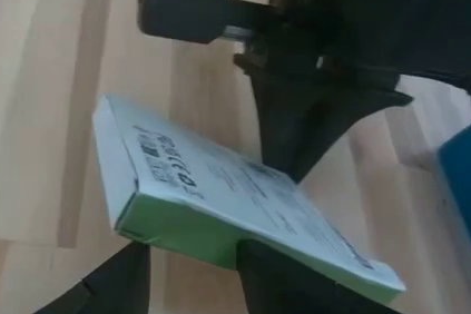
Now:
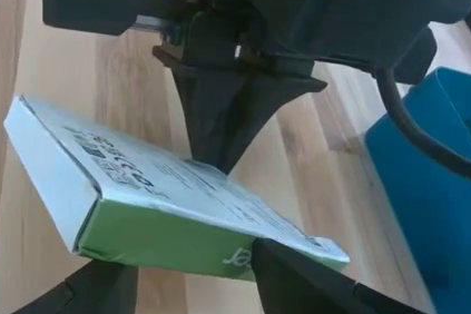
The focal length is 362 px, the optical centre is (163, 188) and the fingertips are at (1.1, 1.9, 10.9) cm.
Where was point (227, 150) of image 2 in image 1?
[299, 159]
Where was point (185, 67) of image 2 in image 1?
[266, 75]
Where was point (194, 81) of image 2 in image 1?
[273, 89]
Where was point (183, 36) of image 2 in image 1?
[267, 45]
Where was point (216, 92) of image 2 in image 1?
[295, 101]
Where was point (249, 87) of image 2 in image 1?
[329, 97]
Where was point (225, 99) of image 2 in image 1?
[303, 108]
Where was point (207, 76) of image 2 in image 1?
[287, 84]
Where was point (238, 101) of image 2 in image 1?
[317, 111]
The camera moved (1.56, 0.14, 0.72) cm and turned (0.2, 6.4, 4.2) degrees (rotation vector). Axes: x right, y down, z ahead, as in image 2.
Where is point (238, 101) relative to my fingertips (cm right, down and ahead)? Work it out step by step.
In image 1: (317, 111)
Lens distortion: small
With the camera's turn undone = (317, 111) rotated by (-0.2, -6.4, -4.2) degrees = (266, 106)
Parallax in x = 266 - 238 = 28 px
Pixels from centre = 266 - 163 = 103 px
Depth = (focal length * move right - pixels from centre * move ahead) / parallax = (362 * 1.56 - 103 * 0.72) / 28 = (564.72 - 74.16) / 28 = 490.56 / 28 = 17.5 cm
Right of the camera = (x - centre x) * depth / focal length = (238 - 163) * 17.5 / 362 = 3.6 cm
Down from the camera = (y - centre y) * depth / focal length = (101 - 188) * 17.5 / 362 = -4.2 cm
Offset = (right, down, depth) - fingertips = (3.6, -4.2, 17.5) - (1.1, 1.9, 10.9) = (2.5, -6.1, 6.6) cm
If I closed now, would that point be between the fingertips? no
